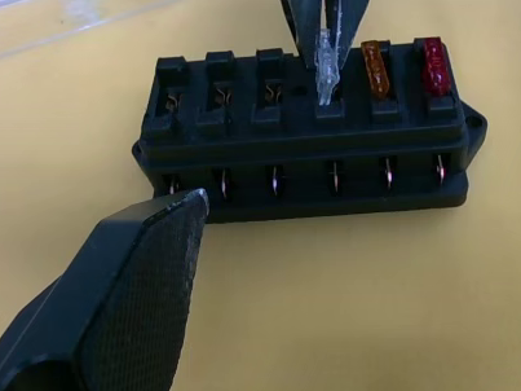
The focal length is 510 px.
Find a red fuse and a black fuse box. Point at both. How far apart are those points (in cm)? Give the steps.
Red fuse: pixel (435, 71), depth ≈ 13.7 cm
Black fuse box: pixel (237, 127), depth ≈ 14.2 cm
Offset across the image ≈ 5.6 cm
Depth offset = 14.2 - 13.7 = 0.5 cm
Distance = √(offset across the image² + depth offset²) = √(5.6² + 0.5²) = 5.6 cm
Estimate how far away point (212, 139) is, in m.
0.141
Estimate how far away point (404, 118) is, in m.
0.137
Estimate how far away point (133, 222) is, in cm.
7.5
